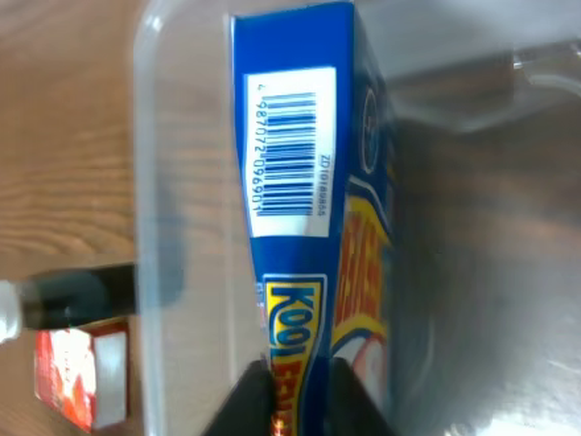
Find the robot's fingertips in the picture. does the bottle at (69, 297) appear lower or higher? In the picture, the bottle at (69, 297) appears higher than the robot's fingertips.
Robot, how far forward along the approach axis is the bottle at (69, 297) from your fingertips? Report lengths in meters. I'd say 0.113 m.
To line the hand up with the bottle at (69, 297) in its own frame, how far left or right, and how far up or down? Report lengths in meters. Shift 0.118 m left and 0.049 m down.
